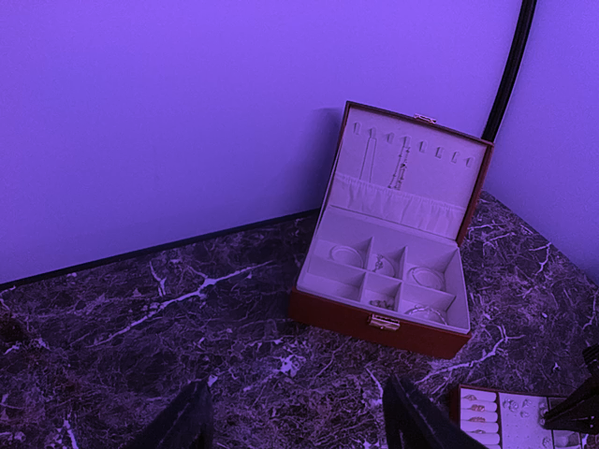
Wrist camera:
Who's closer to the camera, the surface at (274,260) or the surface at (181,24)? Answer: surface at (181,24)
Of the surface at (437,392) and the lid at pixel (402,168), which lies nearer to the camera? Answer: surface at (437,392)
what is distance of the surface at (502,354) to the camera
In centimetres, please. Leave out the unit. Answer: 37.3
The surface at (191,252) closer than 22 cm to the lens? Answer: Nope.
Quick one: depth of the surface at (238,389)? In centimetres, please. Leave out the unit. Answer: 31.9
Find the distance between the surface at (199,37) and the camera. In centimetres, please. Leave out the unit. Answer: 34.1
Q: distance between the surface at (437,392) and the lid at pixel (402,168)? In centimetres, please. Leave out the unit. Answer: 31.9
